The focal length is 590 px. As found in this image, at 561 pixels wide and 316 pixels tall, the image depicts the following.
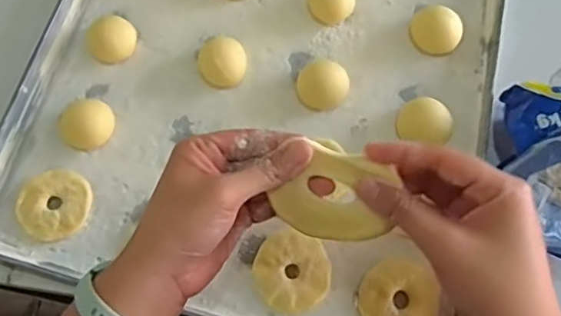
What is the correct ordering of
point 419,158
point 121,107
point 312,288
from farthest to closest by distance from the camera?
point 121,107
point 312,288
point 419,158

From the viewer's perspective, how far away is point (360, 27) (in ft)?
1.83

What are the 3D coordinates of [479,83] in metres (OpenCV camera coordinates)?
(0.180, -0.069, 0.536)

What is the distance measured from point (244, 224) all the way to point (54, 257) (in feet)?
0.66

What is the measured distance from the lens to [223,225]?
0.35 m

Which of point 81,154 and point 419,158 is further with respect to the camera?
point 81,154

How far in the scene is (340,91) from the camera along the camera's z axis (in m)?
0.52

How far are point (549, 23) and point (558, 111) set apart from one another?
134mm

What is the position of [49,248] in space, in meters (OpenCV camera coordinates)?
(-0.191, 0.073, 0.499)

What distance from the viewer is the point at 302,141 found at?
13.88 inches

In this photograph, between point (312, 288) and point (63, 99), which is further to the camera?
point (63, 99)

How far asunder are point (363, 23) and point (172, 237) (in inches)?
12.28

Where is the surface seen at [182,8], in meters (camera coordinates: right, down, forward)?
(-0.097, -0.148, 0.567)

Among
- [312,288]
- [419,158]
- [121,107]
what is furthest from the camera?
[121,107]

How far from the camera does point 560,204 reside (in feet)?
1.61

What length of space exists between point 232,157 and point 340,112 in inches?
7.28

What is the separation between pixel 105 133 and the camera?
526 millimetres

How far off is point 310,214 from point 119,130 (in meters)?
0.24

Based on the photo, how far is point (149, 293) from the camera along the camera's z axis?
1.124 feet

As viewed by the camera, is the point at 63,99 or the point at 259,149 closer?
the point at 259,149

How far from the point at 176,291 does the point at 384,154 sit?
0.14 m

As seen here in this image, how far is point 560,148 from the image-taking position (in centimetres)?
41.9

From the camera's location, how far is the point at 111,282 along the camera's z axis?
348mm
